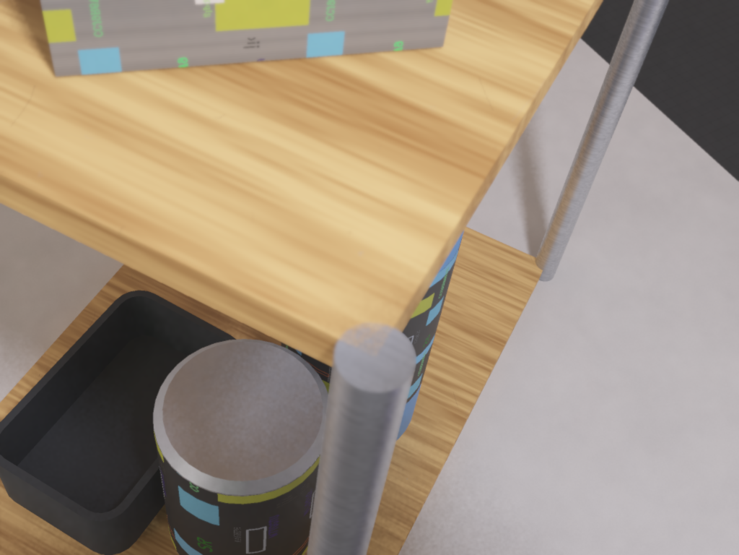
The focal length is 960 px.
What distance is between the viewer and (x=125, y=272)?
1.872ft

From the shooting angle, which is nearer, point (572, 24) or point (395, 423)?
point (395, 423)

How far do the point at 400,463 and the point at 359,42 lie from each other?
329 mm

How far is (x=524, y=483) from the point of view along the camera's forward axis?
0.524 m

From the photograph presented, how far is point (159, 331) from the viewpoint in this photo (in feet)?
1.750

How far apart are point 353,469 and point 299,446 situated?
0.657ft

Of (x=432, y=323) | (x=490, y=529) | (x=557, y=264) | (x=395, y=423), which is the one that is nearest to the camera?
(x=395, y=423)

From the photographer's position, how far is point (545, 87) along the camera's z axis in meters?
0.232

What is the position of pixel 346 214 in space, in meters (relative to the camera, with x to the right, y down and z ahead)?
(-0.005, -0.013, 0.195)

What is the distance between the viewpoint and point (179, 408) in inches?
15.57

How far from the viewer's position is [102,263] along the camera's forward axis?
1.920 ft

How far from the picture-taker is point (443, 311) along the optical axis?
1.894ft

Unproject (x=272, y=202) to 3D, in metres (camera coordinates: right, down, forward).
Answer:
(-0.020, -0.015, 0.195)

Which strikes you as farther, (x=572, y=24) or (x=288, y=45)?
(x=572, y=24)

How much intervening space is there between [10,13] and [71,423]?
0.322 m

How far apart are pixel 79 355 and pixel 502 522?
0.779 feet

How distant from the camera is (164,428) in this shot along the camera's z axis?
39.0 cm
